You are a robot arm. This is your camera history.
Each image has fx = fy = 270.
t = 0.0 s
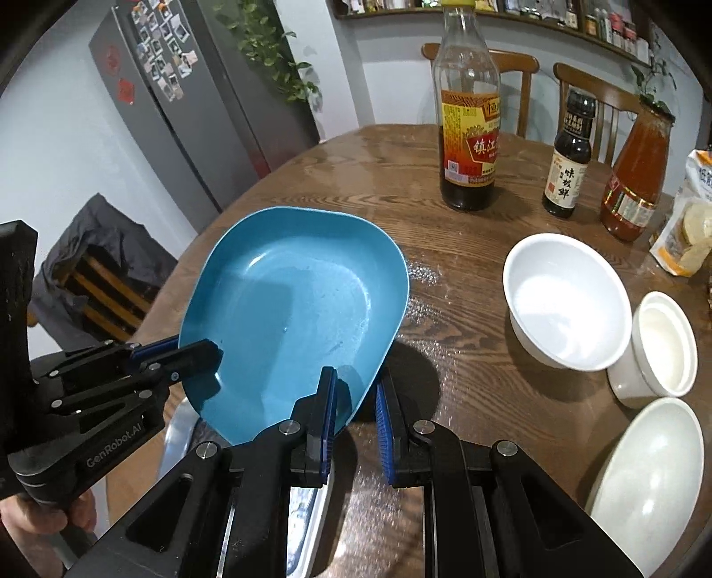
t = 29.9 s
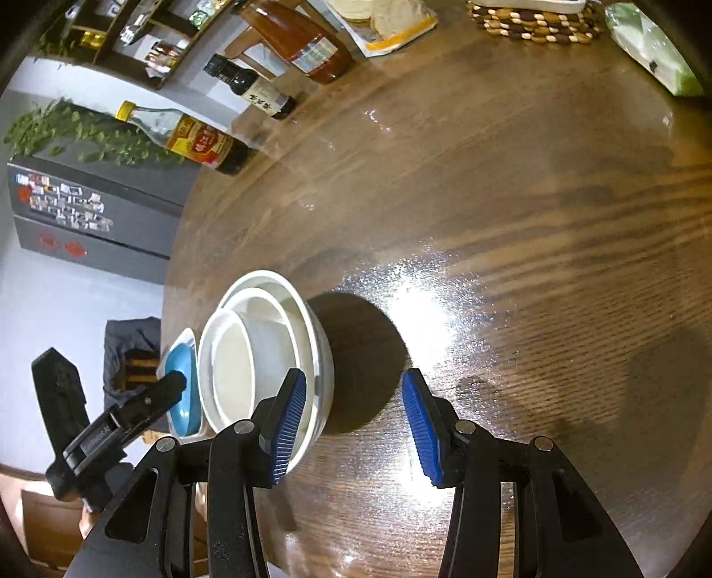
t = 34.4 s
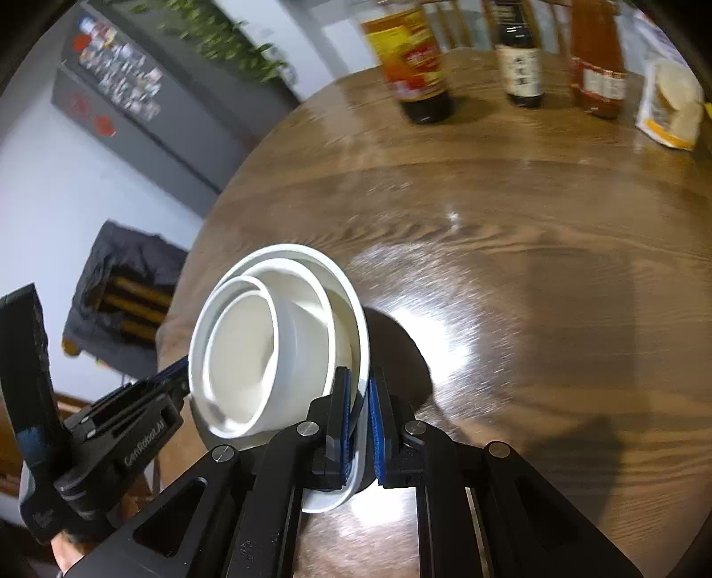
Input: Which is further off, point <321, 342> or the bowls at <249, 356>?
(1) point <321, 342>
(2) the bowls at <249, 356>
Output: 2
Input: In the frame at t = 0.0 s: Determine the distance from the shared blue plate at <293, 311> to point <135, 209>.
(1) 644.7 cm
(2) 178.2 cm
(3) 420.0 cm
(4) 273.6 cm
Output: 2
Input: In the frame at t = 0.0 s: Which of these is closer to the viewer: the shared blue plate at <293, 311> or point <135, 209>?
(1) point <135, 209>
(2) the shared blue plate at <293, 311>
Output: 2
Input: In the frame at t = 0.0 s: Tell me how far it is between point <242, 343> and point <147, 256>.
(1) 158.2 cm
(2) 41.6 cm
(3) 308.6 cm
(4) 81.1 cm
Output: 4
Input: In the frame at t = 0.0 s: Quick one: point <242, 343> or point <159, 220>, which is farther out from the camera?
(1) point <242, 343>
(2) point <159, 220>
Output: 2
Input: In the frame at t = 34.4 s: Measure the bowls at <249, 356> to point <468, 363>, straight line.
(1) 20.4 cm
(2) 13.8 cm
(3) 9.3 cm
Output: 2
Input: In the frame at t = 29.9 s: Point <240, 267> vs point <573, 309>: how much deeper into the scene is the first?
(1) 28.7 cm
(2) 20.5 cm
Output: 2
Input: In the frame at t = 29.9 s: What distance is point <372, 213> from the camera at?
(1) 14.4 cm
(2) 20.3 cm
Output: 2
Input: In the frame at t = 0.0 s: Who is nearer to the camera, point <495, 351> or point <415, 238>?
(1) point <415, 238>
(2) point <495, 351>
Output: 2
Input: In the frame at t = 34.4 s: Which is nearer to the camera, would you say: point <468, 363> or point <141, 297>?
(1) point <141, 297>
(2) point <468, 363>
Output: 2
